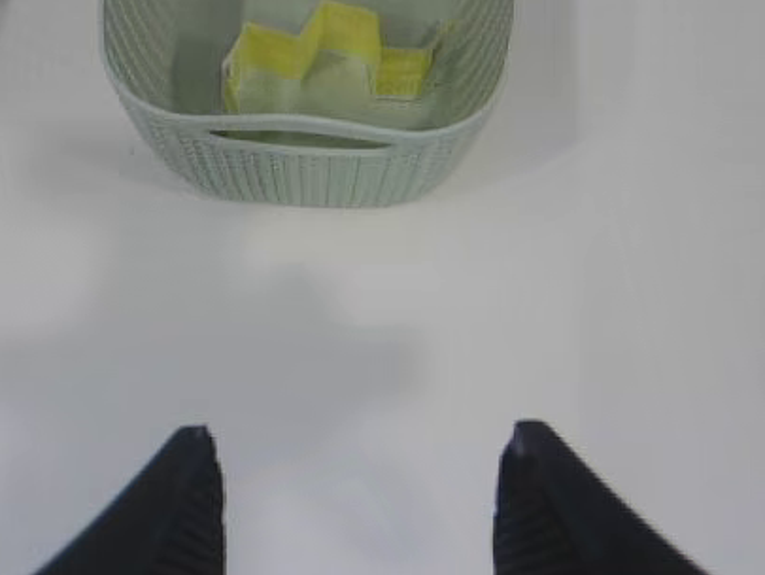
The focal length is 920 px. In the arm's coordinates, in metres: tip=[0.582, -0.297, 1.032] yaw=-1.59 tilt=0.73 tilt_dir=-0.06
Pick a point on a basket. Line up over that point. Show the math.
Basket: pixel (306, 159)
Going straight down, the gripper lands at: (317, 515)
Error right in the image: about -0.006 m
Error up in the image: about 0.124 m
Image right, in the arm's axes = (cos(yaw), sin(yaw)) = (cos(-1.59), sin(-1.59)) = (-0.019, -1.000)
Image up, in the arm's axes = (-sin(yaw), cos(yaw)) = (1.000, -0.019)
Move = error right * image right + error up * image up = -0.006 * (-0.019, -1.000) + 0.124 * (1.000, -0.019) = (0.124, 0.004) m
New position = tip + move = (0.582, -0.297) + (0.124, 0.004) = (0.706, -0.293) m
Length of the move = sqrt(0.124^2 + 0.004^2) = 0.124 m
Already lined up (within 0.02 m)? 0.124 >= 0.02, so no
